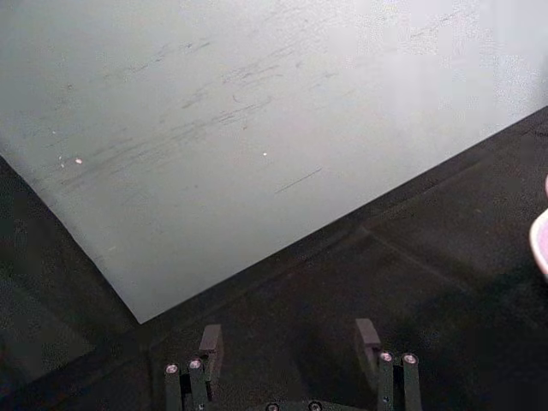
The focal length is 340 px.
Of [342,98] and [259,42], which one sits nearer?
[259,42]

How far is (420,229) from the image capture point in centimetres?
38.2

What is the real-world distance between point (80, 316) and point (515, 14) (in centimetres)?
119.1

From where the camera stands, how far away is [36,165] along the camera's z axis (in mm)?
592

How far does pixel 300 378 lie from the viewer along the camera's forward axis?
0.905ft

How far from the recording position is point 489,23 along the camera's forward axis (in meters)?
0.814

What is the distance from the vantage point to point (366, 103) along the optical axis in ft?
2.519

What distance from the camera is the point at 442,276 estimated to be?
31.9 cm

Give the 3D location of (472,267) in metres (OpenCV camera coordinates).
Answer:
(0.186, 0.064, 0.316)

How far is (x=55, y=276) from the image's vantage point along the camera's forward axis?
1.919 feet

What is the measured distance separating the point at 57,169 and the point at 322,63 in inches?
21.73

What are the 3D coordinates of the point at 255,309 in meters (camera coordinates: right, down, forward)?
(-0.021, 0.119, 0.366)

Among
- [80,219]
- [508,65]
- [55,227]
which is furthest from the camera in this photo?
[508,65]

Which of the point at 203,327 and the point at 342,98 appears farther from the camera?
the point at 342,98

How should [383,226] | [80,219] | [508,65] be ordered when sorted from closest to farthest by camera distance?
[383,226] → [80,219] → [508,65]

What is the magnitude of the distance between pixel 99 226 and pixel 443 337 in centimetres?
62.1

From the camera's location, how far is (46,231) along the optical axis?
577mm

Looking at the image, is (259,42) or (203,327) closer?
(203,327)

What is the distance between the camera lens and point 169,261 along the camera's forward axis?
2.386ft

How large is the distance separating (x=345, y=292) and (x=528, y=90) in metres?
0.951

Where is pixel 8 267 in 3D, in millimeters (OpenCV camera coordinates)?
(-431, 109, 540)

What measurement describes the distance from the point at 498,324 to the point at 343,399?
13.7 cm

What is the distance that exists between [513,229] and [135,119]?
60.1 centimetres
